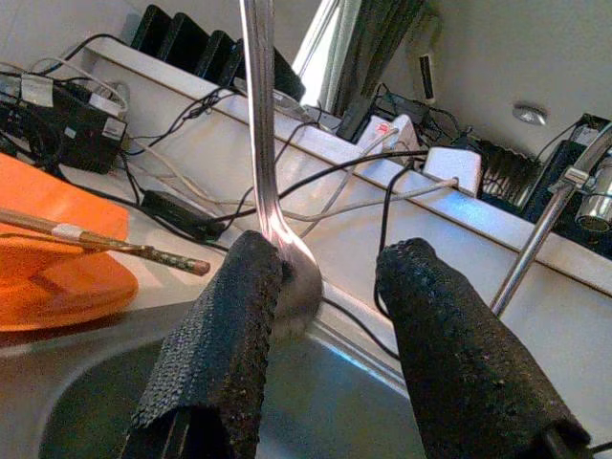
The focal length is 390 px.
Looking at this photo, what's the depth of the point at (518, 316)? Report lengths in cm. 48.9 cm.
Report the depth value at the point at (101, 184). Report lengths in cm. 64.6 cm.
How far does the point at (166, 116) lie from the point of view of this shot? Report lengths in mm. 732 mm.
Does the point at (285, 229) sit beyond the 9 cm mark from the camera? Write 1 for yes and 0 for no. 1
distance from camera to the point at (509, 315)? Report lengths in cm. 49.3 cm.
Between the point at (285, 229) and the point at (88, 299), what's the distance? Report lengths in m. 0.234 m.
